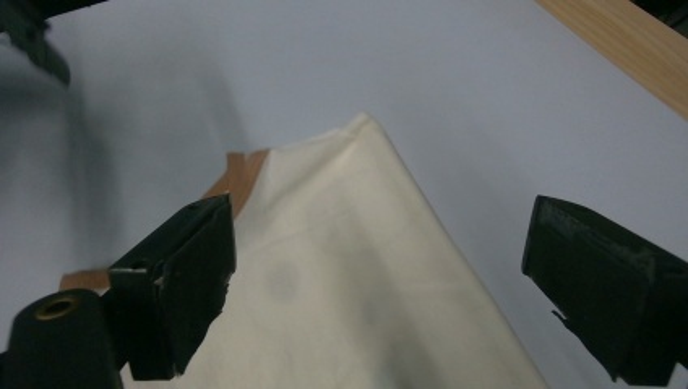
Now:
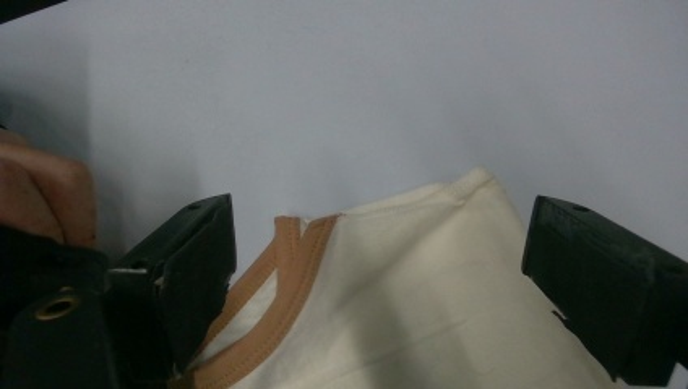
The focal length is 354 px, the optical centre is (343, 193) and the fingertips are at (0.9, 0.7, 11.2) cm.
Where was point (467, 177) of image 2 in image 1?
[356, 118]
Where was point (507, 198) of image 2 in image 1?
[383, 132]
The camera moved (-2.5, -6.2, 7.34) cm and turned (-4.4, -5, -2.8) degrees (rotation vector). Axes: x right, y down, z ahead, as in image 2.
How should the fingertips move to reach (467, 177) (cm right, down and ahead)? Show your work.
Same point in image 1: (356, 118)
Lens distortion: small
With the camera's turn undone = (356, 118) rotated by (4.4, 5, 2.8) degrees = (392, 90)
Disparity in y = 90 − 177 = -87 px
Pixels from centre = 90 − 193 = -103 px
Depth = (focal length × move down − pixels from centre × move ahead) / disparity = (354 × (-6.2) − (-103) × 7.34) / (-87) = (-2194.8 − (-756.02)) / (-87) = -1438.78 / (-87) = 16.5 cm
Right of the camera = (x − centre x) × depth / focal length = (467 − 343) × 16.5 / 354 = 5.8 cm
Down from the camera = (y − centre y) × depth / focal length = (177 − 193) × 16.5 / 354 = -0.7 cm
Offset = (right, down, depth) − fingertips = (5.8, -0.7, 16.5) − (0.9, 0.7, 11.2) = (4.9, -1.4, 5.3) cm
Between the fingers? no
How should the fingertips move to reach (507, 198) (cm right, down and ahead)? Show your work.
Same point in image 1: (383, 132)
Lens distortion: small
With the camera's turn undone = (383, 132) rotated by (4.4, 5, 2.8) degrees = (419, 105)
Disparity in y = 105 − 198 = -93 px
Pixels from centre = 105 − 193 = -88 px
Depth = (focal length × move down − pixels from centre × move ahead) / disparity = (354 × (-6.2) − (-88) × 7.34) / (-93) = (-2194.8 − (-645.92)) / (-93) = -1548.88 / (-93) = 16.7 cm
Right of the camera = (x − centre x) × depth / focal length = (507 − 343) × 16.7 / 354 = 7.7 cm
Down from the camera = (y − centre y) × depth / focal length = (198 − 193) × 16.7 / 354 = 0.2 cm
Offset = (right, down, depth) − fingertips = (7.7, 0.2, 16.7) − (0.9, 0.7, 11.2) = (6.8, -0.5, 5.5) cm
Between the fingers? no
